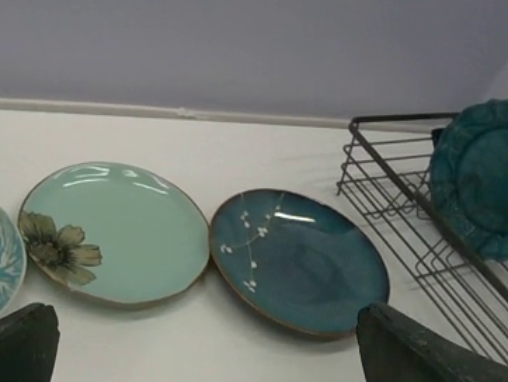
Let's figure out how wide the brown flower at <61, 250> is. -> Approximately 0.075 m.
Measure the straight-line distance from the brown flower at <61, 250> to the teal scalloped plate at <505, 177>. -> Approximately 0.544 m.
